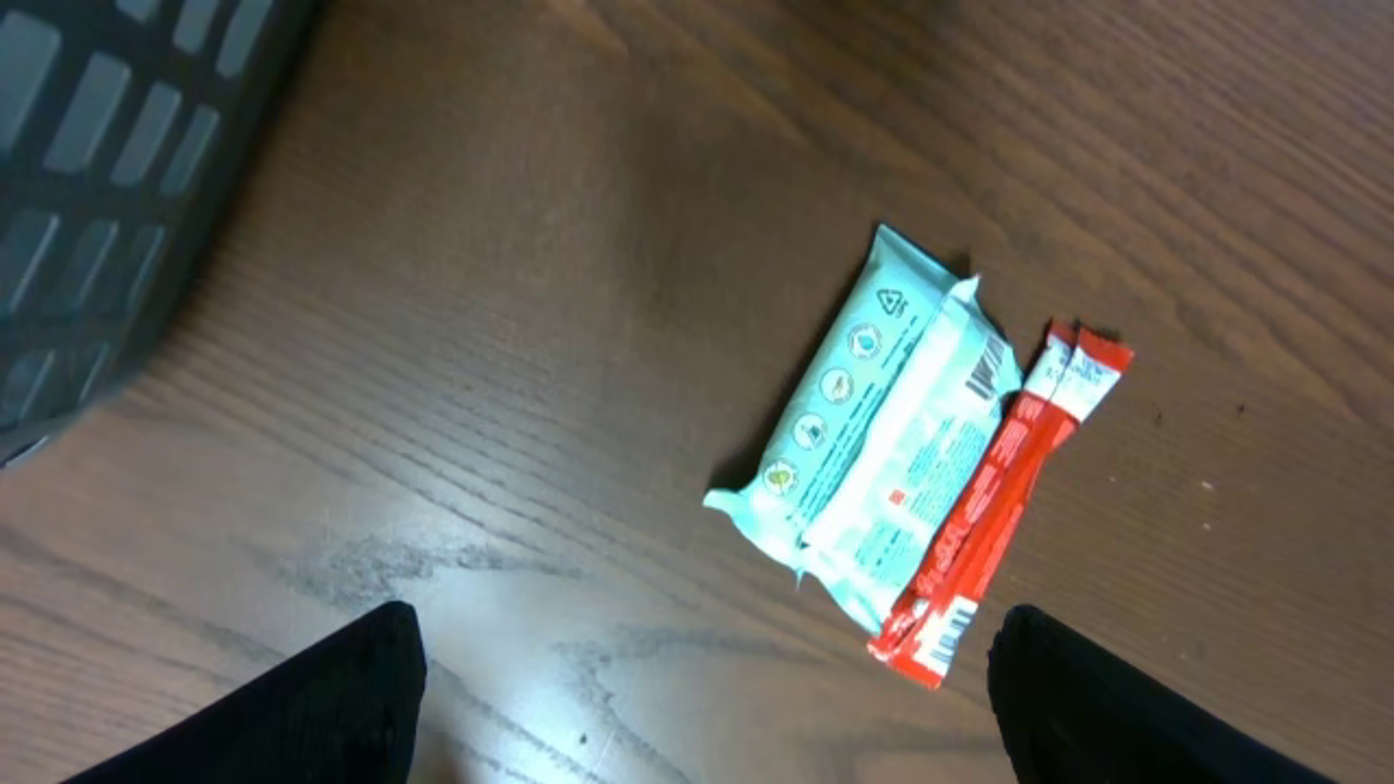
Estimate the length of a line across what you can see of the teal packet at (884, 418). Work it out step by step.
Actual size ~ 12.7 cm
Opposite edges: (789, 567), (974, 279)
Size in the image = sqrt((974 - 789)**2 + (567 - 279)**2) = 342 px
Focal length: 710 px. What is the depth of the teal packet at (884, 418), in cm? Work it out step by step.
Distance from the camera = focal length * actual size / size in the image = 710 * 12.7 / 342 = 26.4 cm
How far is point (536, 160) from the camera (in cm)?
25.3
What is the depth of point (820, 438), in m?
0.251
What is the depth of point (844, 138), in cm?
26.5
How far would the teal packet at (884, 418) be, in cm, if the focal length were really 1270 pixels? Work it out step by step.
Distance from the camera = focal length * actual size / size in the image = 1270 * 12.7 / 342 = 47.2 cm
